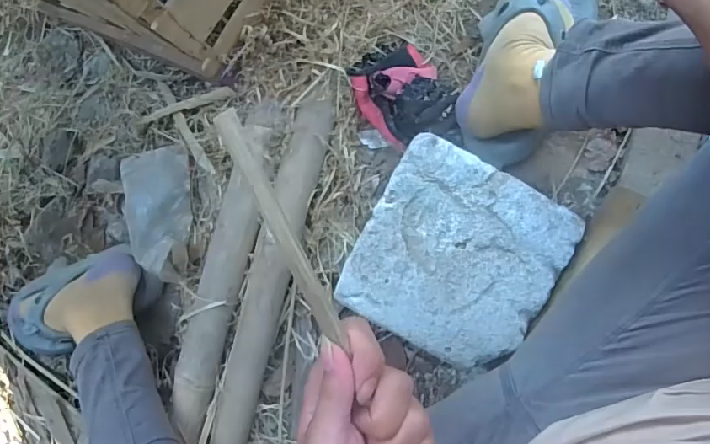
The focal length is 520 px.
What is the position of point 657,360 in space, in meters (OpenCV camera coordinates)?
(0.214, 0.090, 0.311)

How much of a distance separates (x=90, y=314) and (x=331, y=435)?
45.9 centimetres

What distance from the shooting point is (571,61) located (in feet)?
1.42

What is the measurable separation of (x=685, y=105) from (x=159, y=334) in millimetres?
678

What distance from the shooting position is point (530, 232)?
0.49m

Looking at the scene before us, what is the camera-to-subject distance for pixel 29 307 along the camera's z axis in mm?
616

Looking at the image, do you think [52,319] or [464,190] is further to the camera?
[52,319]

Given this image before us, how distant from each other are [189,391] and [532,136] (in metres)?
0.50

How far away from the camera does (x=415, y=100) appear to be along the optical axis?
0.58 m

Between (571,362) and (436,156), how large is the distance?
24.5cm

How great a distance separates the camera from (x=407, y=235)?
510mm

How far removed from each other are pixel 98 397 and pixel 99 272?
0.16 m

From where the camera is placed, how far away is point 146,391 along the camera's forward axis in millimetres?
541

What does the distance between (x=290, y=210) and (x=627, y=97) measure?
37.5 centimetres

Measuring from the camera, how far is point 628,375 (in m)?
0.32

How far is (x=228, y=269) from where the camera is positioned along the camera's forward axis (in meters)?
0.58

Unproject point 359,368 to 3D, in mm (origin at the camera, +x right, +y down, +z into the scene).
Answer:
(2, 76, 261)

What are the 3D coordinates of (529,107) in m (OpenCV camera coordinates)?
(0.165, -0.117, 0.479)

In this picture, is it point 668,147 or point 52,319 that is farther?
point 52,319

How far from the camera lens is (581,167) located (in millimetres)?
582
